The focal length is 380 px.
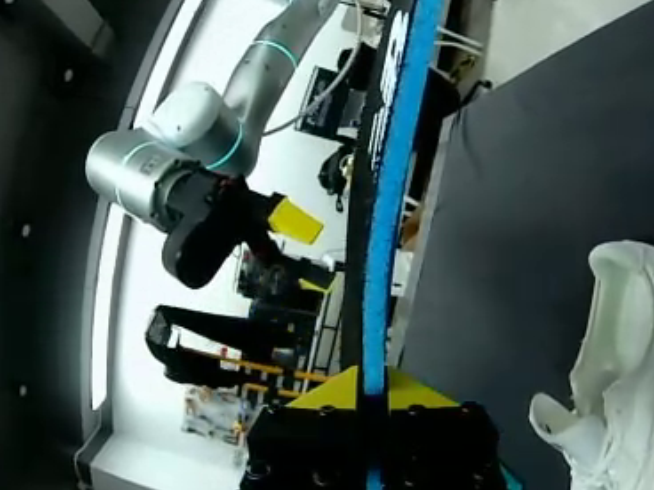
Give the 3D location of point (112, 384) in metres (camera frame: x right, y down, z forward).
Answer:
(-2.156, 1.384, 3.115)

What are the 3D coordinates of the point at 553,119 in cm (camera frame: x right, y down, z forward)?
(35.1, -19.6, 48.7)

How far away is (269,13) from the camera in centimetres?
298.0

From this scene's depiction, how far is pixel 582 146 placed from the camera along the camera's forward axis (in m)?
0.412

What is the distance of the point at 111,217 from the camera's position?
2.566 meters

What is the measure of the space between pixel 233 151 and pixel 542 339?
0.506 meters

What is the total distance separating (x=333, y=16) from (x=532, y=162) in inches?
126.80

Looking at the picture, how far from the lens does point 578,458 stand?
0.648 feet

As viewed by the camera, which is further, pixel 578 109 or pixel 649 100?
pixel 578 109

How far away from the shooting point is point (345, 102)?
2.996 metres

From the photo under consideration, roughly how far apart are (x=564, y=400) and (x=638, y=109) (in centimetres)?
36.4

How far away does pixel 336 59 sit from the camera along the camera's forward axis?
3073 millimetres

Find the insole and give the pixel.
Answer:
(386, 146)

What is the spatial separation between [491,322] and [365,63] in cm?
166.1

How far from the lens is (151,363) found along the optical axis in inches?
122.93

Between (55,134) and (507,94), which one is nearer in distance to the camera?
(507,94)

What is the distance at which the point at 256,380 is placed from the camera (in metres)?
2.626

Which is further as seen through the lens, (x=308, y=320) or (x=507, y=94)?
(x=308, y=320)
